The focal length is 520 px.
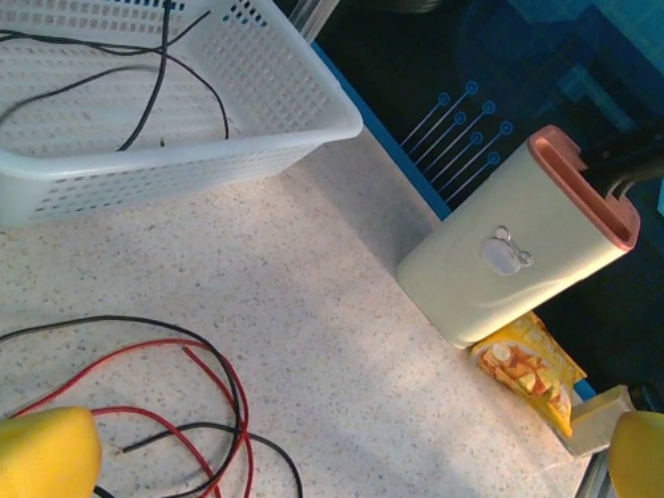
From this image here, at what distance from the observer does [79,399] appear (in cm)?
31.4

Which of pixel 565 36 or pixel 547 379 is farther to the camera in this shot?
pixel 565 36

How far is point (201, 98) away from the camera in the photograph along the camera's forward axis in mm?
546

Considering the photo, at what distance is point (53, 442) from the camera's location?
0.269 feet

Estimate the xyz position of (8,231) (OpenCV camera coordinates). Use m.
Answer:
(-0.218, -0.012, 0.352)

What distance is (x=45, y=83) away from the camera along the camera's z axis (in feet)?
1.446

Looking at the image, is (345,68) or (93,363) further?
(345,68)

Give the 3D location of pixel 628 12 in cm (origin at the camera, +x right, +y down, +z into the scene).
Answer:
(33.1, -26.3, 56.1)

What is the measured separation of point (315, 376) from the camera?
1.391 ft

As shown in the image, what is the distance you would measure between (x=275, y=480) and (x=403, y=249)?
32.1 centimetres

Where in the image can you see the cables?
(161, 436)

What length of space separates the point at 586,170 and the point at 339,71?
46.2 centimetres

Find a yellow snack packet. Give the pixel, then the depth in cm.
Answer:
(531, 376), 53.3 cm

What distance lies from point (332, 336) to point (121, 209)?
0.206 metres

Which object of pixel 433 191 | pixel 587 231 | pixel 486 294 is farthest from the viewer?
pixel 433 191

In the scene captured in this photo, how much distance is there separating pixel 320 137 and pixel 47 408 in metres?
0.284

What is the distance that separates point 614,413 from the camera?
0.512 meters

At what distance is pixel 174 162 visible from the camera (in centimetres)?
33.1

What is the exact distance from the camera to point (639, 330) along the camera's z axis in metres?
0.628
